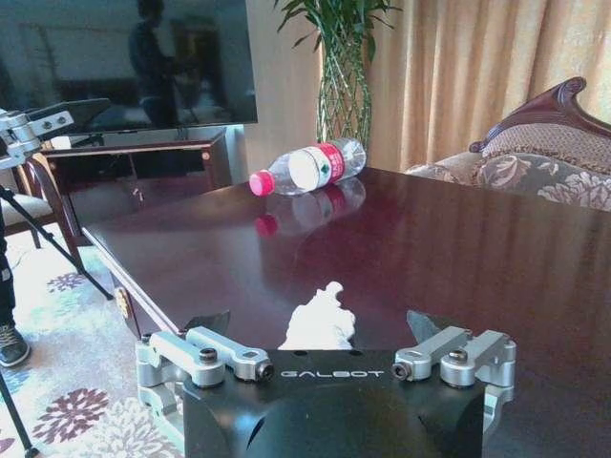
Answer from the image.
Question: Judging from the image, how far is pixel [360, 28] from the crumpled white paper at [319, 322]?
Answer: The distance of pixel [360, 28] from the crumpled white paper at [319, 322] is about 6.2 ft.

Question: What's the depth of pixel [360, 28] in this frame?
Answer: In this image, the depth of pixel [360, 28] is roughly 5.9 ft.

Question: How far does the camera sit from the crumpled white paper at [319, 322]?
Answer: The camera is separated from the crumpled white paper at [319, 322] by 0.8 ft.

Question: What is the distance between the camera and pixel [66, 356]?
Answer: Relative to the camera, pixel [66, 356] sits at a depth of 4.8 ft.

